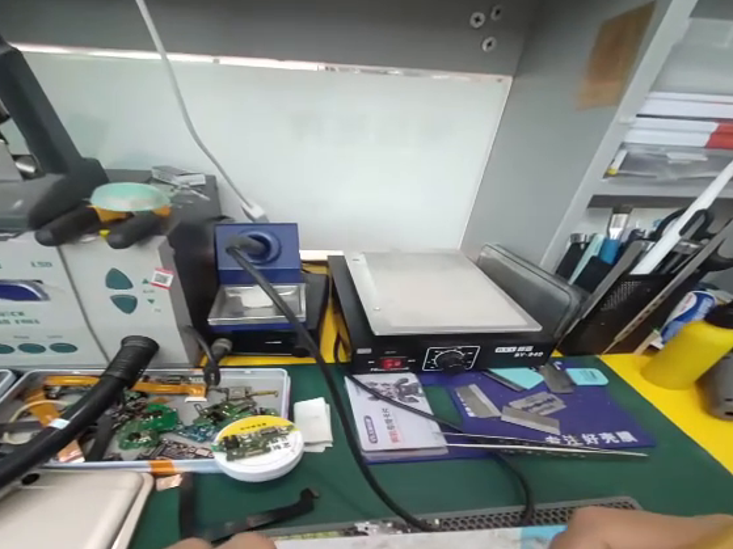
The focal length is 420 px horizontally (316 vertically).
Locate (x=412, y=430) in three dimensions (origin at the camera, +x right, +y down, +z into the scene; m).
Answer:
(0.030, 0.133, 0.250)

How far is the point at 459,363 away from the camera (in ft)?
1.004

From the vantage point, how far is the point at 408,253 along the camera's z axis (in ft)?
1.487

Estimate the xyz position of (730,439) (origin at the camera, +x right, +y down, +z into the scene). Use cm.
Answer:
(25.0, 14.9, 27.1)

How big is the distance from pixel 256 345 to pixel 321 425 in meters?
0.109

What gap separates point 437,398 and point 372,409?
5.2cm

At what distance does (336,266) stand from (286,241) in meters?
0.090

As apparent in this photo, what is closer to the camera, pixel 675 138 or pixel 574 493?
pixel 574 493

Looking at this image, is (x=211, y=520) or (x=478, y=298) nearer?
(x=211, y=520)

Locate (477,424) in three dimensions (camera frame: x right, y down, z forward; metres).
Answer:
(0.075, 0.134, 0.265)

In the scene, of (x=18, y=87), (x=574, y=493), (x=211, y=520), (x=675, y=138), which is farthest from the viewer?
(x=675, y=138)

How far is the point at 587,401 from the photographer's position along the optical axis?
11.78 inches

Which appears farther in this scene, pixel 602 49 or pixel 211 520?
pixel 602 49

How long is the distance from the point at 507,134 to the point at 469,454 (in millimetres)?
400

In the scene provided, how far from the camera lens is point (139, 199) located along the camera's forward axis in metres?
0.271

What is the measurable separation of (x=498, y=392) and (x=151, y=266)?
0.260 meters

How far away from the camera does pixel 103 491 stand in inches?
7.28

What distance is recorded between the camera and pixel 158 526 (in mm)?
178

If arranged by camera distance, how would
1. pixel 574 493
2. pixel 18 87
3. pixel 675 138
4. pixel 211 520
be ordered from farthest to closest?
pixel 675 138 > pixel 18 87 > pixel 574 493 > pixel 211 520

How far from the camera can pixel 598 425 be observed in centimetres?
27.4

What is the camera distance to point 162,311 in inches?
10.18

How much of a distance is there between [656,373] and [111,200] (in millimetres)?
429

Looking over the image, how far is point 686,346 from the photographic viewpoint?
0.315 metres
